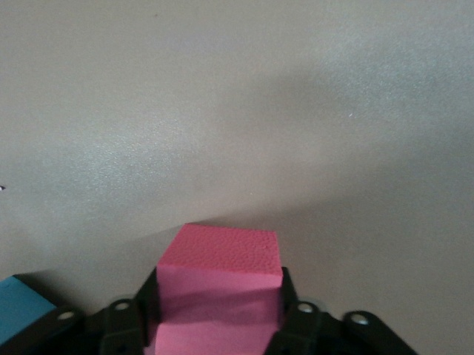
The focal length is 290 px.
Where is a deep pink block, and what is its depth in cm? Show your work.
Location: (219, 274)
Opposite edges: (159, 289), (279, 291)
Apparent span = √((279 − 159)² + (291 − 289)²) = 120 px
Actual span ≈ 5.7 cm
Distance from the camera = focal length × actual span / apparent span = 290 × 5.7 / 120 = 13.8 cm
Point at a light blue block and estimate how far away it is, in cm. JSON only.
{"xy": [22, 306], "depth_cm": 19.1}
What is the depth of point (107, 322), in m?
0.10
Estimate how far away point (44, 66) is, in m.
0.17
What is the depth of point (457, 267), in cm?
18.3
